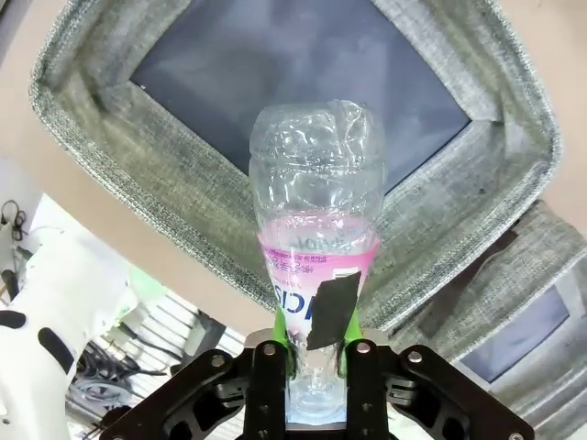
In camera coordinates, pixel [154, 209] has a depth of 18 centimeters.
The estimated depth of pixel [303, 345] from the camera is 11 centimeters.
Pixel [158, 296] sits 46 centimeters from the camera.
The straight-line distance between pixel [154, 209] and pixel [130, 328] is 39 centimeters.
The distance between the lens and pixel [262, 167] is 11 centimeters.
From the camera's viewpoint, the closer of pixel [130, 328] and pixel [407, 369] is pixel [407, 369].
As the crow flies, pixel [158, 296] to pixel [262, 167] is 43 centimeters.
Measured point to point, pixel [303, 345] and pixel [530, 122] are 21 centimeters apart.
